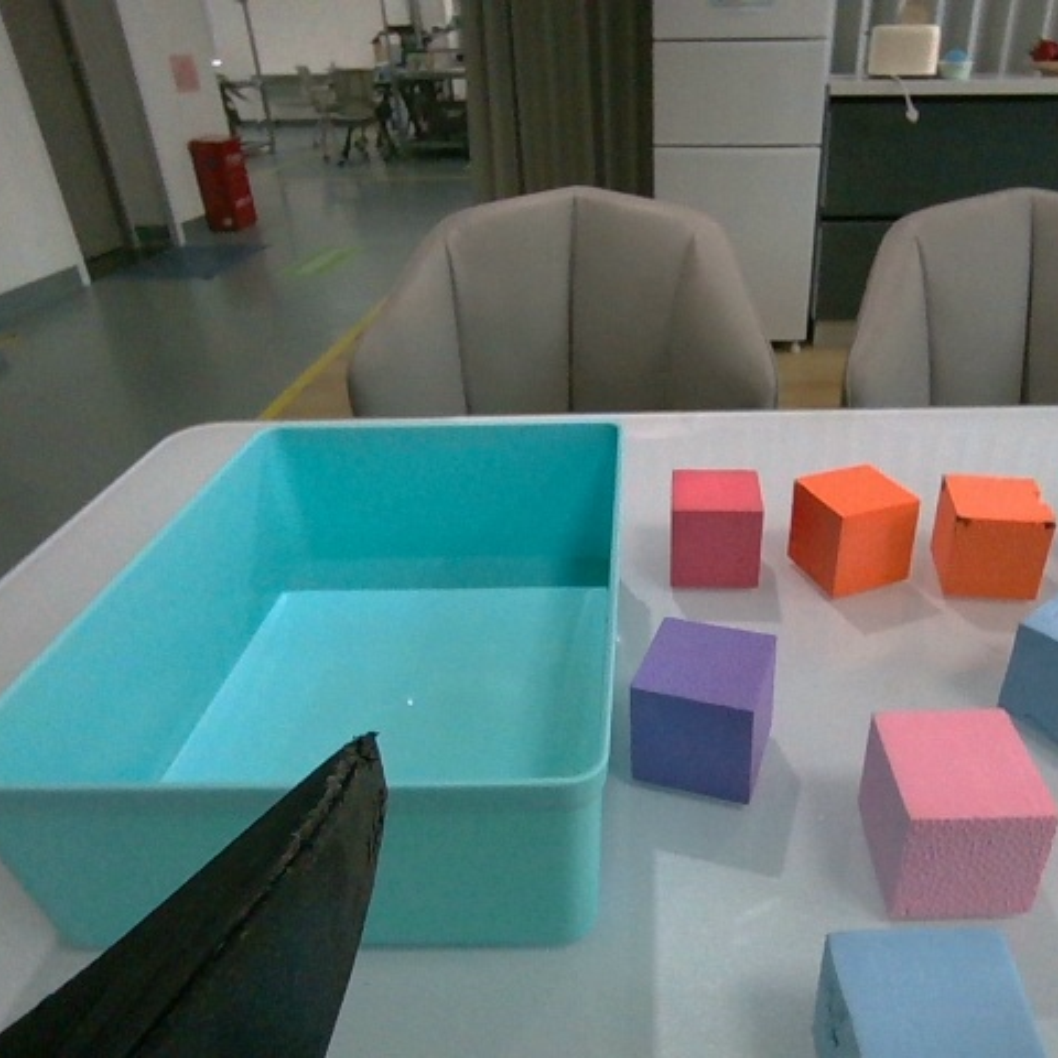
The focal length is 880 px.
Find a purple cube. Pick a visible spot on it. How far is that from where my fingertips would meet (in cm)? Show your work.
Where the fingertips would meet: pixel (713, 727), depth ≈ 10.2 cm
Purple cube: pixel (704, 684), depth ≈ 40.1 cm
Ahead = object depth − fingertip depth = 40.1 − 10.2 = 29.9 cm
Right of the fingertips ≈ 2.2 cm
Down from the fingertips ≈ 4.3 cm
Distance = √(ahead² + right² + down²) = √(29.9² + 2.2² + 4.3²) = 30.3 cm
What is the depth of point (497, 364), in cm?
104.6
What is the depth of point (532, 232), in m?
1.027
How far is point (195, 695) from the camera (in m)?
0.472
